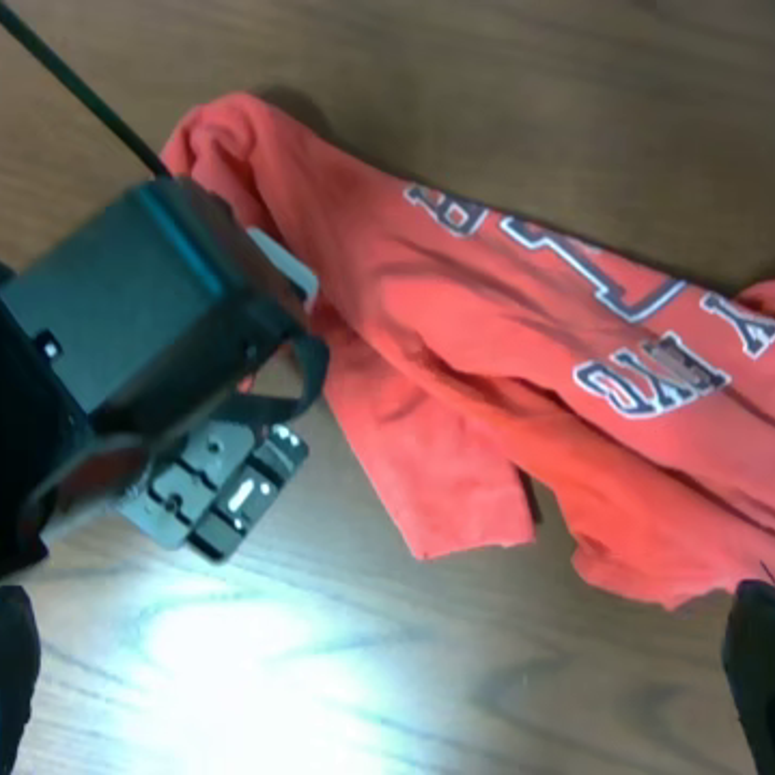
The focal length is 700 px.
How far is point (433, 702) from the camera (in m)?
0.442
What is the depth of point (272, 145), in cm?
42.7
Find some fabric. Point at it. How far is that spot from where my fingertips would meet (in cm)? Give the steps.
Where the fingertips would meet: pixel (373, 640), depth ≈ 9.5 cm
Fabric: pixel (713, 418), depth ≈ 38.5 cm
Forward = object depth − fingertip depth = 38.5 − 9.5 = 29.0 cm
Right of the fingertips ≈ 18.8 cm
Down from the fingertips ≈ -1.6 cm
Straight-line distance = √(forward² + right² + down²) = √(29.0² + 18.8² + (-1.6)²) = 34.6 cm
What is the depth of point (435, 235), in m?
0.437
